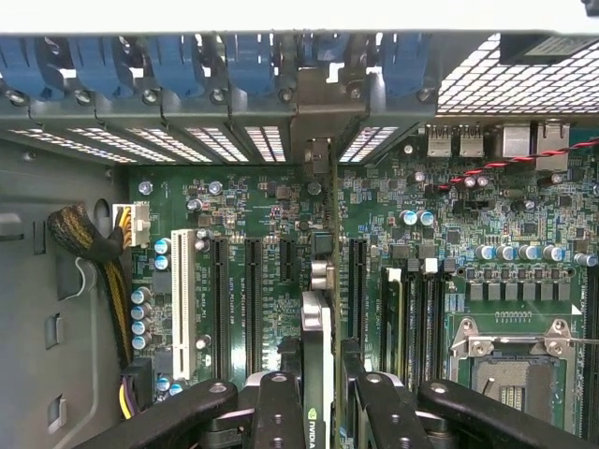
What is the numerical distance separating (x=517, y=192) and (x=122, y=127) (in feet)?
0.698

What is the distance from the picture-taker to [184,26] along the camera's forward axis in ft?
0.227

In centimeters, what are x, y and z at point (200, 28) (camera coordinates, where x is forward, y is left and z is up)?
(6.9, 1.9, 3.8)

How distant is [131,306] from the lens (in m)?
0.219

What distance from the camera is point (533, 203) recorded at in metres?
0.213

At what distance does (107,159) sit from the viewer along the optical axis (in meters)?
0.190

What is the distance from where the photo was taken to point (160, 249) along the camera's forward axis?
0.214 m

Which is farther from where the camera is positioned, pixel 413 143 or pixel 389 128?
pixel 413 143

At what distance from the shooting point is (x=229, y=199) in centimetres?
22.0

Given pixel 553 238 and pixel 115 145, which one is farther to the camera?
pixel 553 238

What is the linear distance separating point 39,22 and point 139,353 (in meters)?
0.196

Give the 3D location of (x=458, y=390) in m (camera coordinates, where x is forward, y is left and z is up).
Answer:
(0.105, -0.046, -0.047)

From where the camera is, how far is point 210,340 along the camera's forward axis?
221 millimetres

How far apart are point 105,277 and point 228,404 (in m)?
0.135

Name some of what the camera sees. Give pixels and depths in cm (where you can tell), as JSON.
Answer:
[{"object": "gpu", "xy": [317, 347]}, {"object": "motherboard", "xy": [272, 207], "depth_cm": 22.0}]

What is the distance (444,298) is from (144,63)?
0.636ft

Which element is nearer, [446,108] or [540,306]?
[446,108]

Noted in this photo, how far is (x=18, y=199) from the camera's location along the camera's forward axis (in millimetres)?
143
